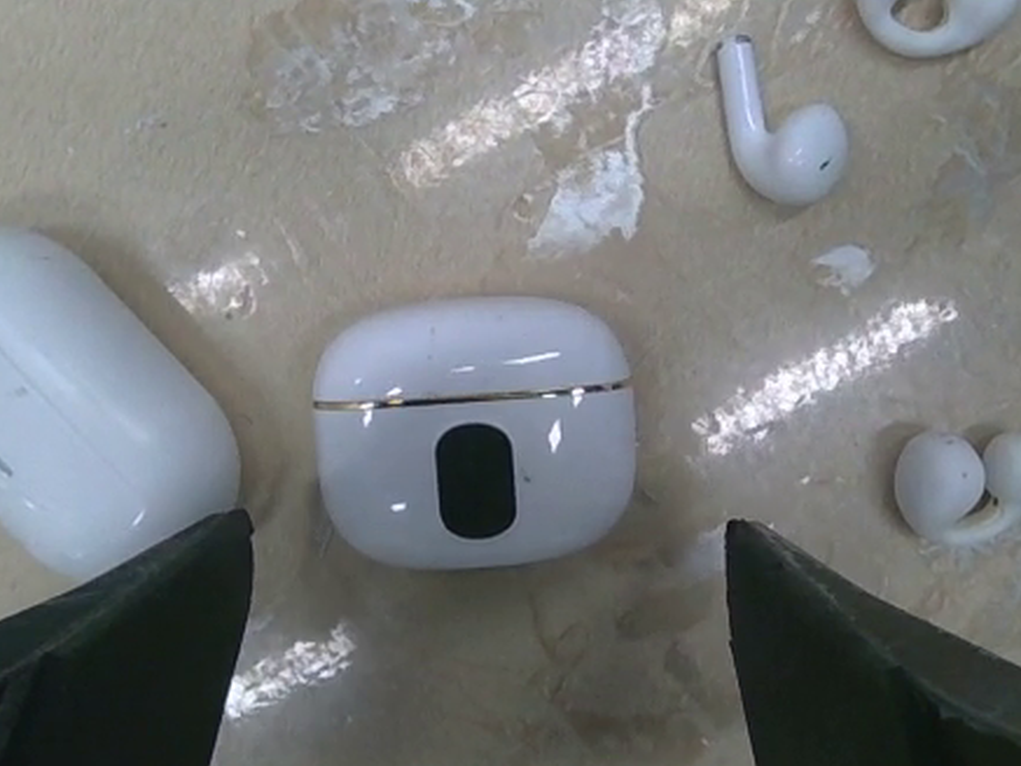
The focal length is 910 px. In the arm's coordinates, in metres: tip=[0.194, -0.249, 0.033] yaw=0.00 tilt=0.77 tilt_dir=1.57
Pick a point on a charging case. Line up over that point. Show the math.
Charging case: pixel (470, 416)
Going straight down, the gripper lands at: (485, 538)
Offset right in the image ≈ -0.002 m
Offset up in the image ≈ 0.021 m
Image right, in the arm's axes = (cos(yaw), sin(yaw)) = (cos(0.00), sin(0.00)) = (1.000, 0.000)
Image up, in the arm's axes = (-sin(yaw), cos(yaw)) = (0.000, 1.000)
Move = offset right × image right + offset up × image up = -0.002 × (1.000, 0.000) + 0.021 × (0.000, 1.000) = (-0.002, 0.021) m
New position = tip + move = (0.194, -0.249) + (-0.002, 0.021) = (0.192, -0.228) m
Length of the move = √((-0.002)² + 0.021²) = 0.021 m
Lined up to begin with (within 0.02 m)? 0.021 ≥ 0.02, so no
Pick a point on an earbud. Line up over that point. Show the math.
Earbud: pixel (793, 164)
Going straight down, the gripper lands at: (485, 538)
Offset right in the image ≈ 0.051 m
Offset up in the image ≈ 0.062 m
Image right, in the arm's axes = (cos(yaw), sin(yaw)) = (cos(0.00), sin(0.00)) = (1.000, 0.000)
Image up, in the arm's axes = (-sin(yaw), cos(yaw)) = (0.000, 1.000)
Move = offset right × image right + offset up × image up = 0.051 × (1.000, 0.000) + 0.062 × (0.000, 1.000) = (0.051, 0.062) m
New position = tip + move = (0.194, -0.249) + (0.051, 0.062) = (0.245, -0.187) m
Length of the move = √(0.051² + 0.062²) = 0.080 m
Lined up to begin with (within 0.02 m)? 0.080 ≥ 0.02, so no
